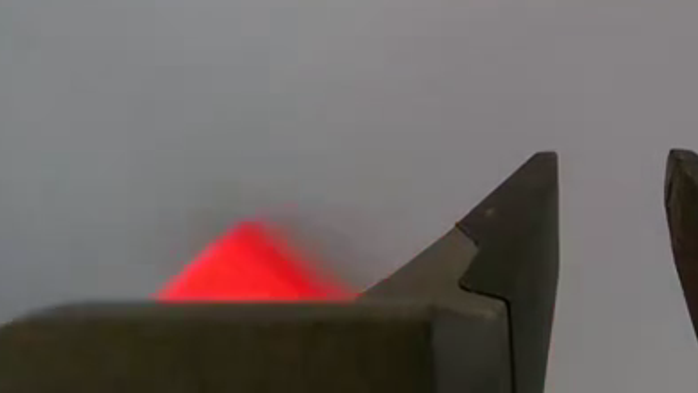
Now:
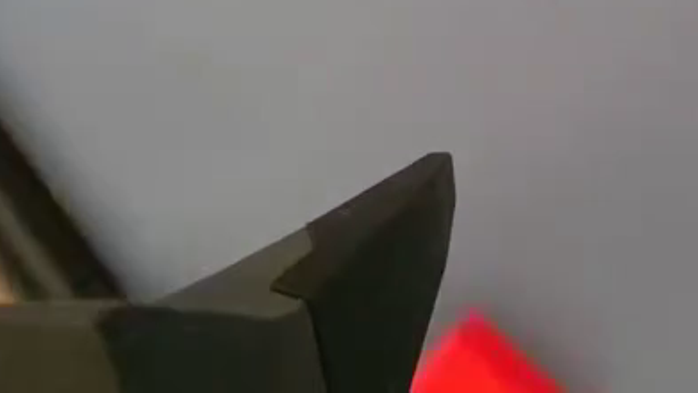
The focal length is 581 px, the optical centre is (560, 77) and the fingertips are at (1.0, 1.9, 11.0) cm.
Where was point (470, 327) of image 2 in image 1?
[250, 233]
